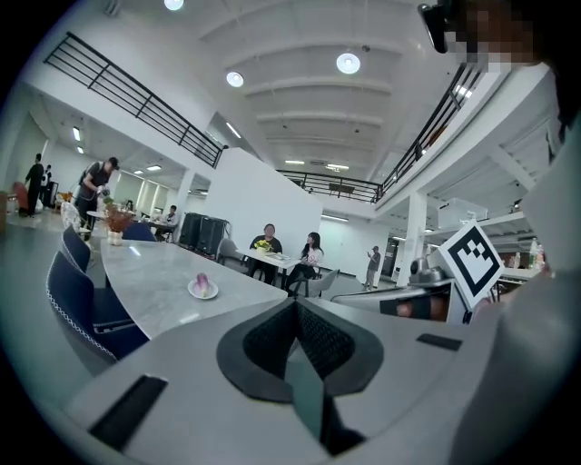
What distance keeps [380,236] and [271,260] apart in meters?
5.419

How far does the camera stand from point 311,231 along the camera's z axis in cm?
326.4

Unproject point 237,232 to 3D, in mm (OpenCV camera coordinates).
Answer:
(-1495, 35, 3588)

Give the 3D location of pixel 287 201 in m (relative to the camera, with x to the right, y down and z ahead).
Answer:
(-0.128, -0.747, 3.408)

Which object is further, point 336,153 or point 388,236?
point 336,153

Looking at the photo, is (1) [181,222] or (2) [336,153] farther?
(2) [336,153]

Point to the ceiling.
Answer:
(299,82)

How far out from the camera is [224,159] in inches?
162.31

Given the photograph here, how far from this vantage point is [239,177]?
3816 mm

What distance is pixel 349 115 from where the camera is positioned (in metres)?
4.093

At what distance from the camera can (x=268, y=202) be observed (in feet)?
11.481

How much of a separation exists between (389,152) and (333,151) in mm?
2918

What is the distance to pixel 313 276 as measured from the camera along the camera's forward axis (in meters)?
2.271

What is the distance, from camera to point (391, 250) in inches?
212.55

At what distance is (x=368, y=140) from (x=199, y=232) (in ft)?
23.616

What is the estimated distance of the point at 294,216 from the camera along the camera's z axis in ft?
10.972

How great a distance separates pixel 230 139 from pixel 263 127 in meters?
1.854

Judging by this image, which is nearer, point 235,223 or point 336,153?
point 235,223
